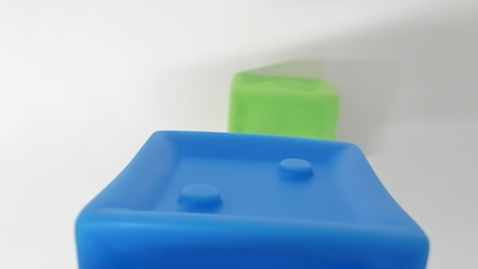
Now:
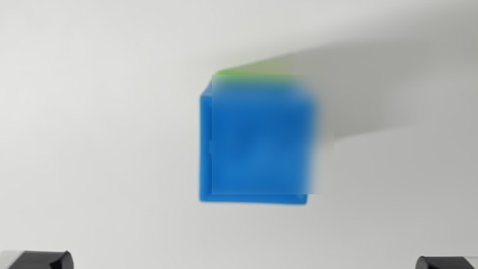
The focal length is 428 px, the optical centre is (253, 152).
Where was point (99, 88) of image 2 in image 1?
[97, 94]
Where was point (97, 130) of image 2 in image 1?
[94, 142]
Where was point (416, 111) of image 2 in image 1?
[464, 120]
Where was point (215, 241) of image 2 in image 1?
hidden
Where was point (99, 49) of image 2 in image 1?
[97, 48]
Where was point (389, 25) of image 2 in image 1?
[436, 21]
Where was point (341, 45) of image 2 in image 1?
[380, 44]
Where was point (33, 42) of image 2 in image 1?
[19, 40]
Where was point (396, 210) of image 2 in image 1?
[437, 234]
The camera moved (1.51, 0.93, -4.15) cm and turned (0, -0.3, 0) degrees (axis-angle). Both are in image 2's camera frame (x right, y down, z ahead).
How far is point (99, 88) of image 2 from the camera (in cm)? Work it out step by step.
Same point in image 1: (97, 94)
Lens distortion: small
Without the rotation = (97, 94) rotated by (0, 0.3, 0) degrees = (100, 94)
Shift in y = 94 - 88 = 6 px, too small to triangulate
Depth ≈ 29.8 cm
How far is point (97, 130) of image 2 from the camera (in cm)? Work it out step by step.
Same point in image 1: (94, 142)
Lens distortion: small
Without the rotation = (94, 142) rotated by (0, 0.3, 0) degrees = (97, 142)
Shift in y = 142 - 130 = 12 px
Pixels from centre = 142 - 152 = -10 px
Depth = (focal length * move down - pixels from centre * move ahead) / shift = (428 * 0.93 - (-10) * (-4.15)) / 12 = (398.04 - 41.5) / 12 = 356.54 / 12 = 29.7 cm
